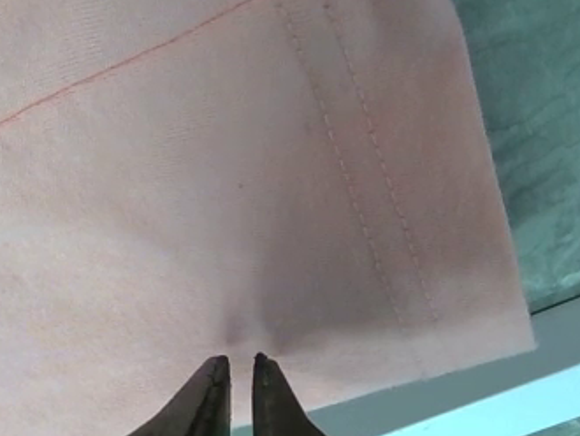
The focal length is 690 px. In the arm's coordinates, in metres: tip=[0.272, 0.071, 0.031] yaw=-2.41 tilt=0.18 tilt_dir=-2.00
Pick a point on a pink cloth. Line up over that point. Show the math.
Pink cloth: pixel (46, 139)
Going straight down, the gripper lands at: (231, 319)
Error right in the image ≈ -0.030 m
Error up in the image ≈ 0.050 m
Image right, in the arm's axes = (cos(yaw), sin(yaw)) = (cos(-2.41), sin(-2.41)) = (-0.744, -0.668)
Image up, in the arm's axes = (-sin(yaw), cos(yaw)) = (0.668, -0.744)
Move = error right · image right + error up · image up = -0.030 · (-0.744, -0.668) + 0.050 · (0.668, -0.744) = (0.056, -0.017) m
Target = tip + move = (0.272, 0.071) + (0.056, -0.017) = (0.328, 0.054) m
Distance to move = √(0.056² + (-0.017)²) = 0.059 m
Lined up before the move (within 0.02 m)? 0.059 ≥ 0.02, so no
